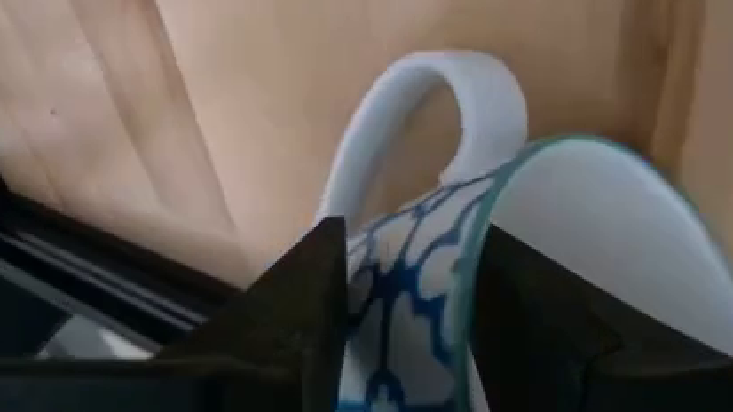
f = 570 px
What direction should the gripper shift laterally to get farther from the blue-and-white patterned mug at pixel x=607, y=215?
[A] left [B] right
[A]
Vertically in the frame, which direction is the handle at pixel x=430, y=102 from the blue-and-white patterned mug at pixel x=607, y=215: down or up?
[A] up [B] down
[A]
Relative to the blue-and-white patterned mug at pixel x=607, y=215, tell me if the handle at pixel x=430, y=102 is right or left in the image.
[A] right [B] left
[B]
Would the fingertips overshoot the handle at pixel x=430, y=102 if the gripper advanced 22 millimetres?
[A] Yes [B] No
[B]
